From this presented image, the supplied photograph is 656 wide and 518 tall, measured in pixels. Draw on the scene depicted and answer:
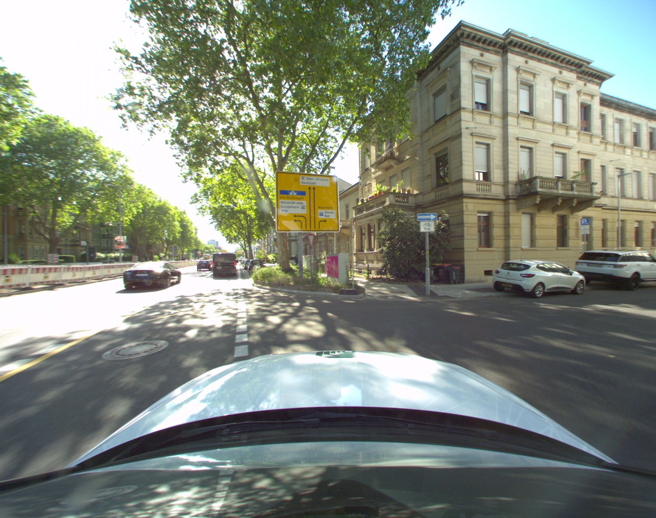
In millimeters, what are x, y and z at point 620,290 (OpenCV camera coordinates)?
(13490, 1507, 11484)

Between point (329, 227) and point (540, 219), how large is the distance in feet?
41.9

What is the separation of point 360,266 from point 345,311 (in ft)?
41.7

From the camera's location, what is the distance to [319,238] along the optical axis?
3638 cm

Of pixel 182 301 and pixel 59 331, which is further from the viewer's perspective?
pixel 182 301

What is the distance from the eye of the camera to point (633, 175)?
19050 millimetres

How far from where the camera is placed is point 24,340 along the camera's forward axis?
4551 mm

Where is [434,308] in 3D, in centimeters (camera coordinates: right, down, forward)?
(315, 157, 758)

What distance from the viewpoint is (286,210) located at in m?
12.8

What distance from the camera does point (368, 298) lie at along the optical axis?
9.79 m

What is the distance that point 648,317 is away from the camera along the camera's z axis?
630 centimetres

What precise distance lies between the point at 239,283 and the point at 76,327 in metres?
11.2

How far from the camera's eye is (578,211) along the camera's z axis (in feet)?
50.6

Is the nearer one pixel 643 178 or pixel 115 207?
pixel 643 178

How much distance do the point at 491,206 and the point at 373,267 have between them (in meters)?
7.97

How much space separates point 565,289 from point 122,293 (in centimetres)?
1952

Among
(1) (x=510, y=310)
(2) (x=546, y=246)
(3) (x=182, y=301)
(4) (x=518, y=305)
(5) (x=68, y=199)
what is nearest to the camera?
(1) (x=510, y=310)

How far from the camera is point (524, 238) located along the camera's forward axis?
14.7 meters

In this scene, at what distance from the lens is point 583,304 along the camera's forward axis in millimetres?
7968

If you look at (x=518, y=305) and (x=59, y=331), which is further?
(x=518, y=305)

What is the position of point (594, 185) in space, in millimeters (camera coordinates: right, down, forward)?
(17988, -4872, 16840)

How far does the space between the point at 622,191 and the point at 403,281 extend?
20166 millimetres

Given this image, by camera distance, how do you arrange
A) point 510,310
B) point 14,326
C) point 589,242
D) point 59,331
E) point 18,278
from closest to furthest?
1. point 59,331
2. point 14,326
3. point 510,310
4. point 18,278
5. point 589,242
